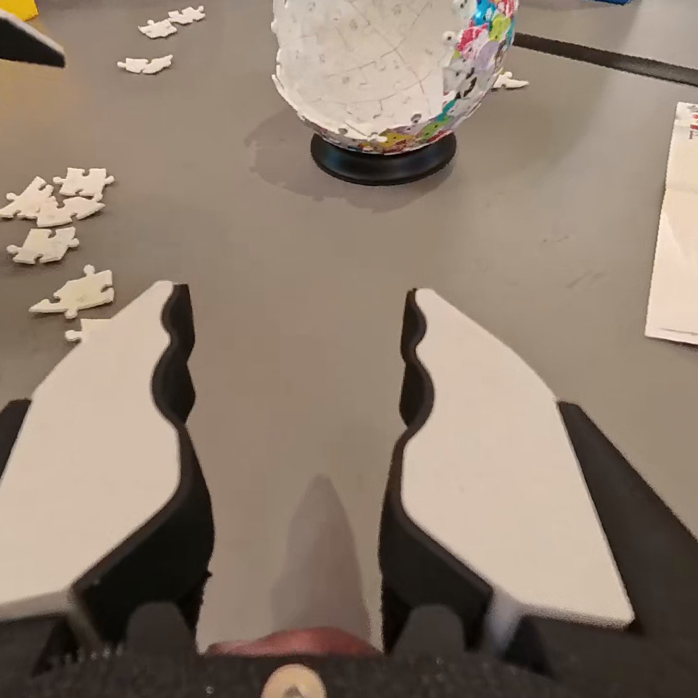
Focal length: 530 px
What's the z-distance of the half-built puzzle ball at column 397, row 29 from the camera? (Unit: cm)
27.6 centimeters

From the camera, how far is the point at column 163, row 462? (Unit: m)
0.076 meters

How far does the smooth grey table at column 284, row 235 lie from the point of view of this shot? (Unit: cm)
28.9 centimeters

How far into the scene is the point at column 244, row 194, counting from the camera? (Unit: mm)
312 millimeters

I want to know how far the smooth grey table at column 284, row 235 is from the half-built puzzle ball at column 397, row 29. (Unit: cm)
12.2 centimeters

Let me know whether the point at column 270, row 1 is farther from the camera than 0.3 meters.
Yep

